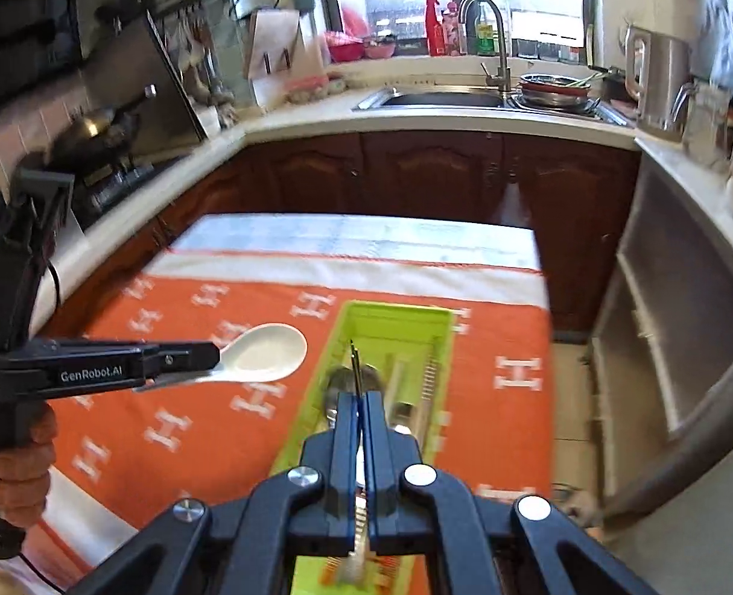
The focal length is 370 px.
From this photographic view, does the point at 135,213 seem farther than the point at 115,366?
Yes

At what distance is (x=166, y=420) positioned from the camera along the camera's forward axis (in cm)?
35.5

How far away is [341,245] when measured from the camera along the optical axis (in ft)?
1.93

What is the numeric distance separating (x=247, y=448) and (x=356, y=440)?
10.83 inches

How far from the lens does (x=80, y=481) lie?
0.946ft

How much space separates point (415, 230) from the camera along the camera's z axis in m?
0.60

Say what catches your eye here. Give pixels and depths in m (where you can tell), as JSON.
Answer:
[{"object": "kettle", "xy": [658, 90]}, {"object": "fork", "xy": [355, 367]}, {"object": "tray", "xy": [399, 316], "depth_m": 0.396}, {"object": "sink", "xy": [441, 99]}, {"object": "spoon", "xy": [266, 352], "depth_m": 0.243}]

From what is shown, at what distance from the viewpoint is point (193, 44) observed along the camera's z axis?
0.91m

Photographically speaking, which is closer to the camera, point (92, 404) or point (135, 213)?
point (92, 404)

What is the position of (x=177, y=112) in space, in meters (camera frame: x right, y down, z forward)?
(-0.534, -0.533, 0.858)

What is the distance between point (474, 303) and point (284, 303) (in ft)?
0.81

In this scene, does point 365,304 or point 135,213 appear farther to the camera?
point 135,213

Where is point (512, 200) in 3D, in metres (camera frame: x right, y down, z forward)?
(0.377, -0.251, 0.879)

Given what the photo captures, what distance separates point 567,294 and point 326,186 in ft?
2.62

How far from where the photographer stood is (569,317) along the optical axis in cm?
106.9

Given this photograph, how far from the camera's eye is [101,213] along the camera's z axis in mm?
658

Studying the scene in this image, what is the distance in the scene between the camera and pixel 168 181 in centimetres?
72.5

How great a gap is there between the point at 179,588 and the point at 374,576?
241mm
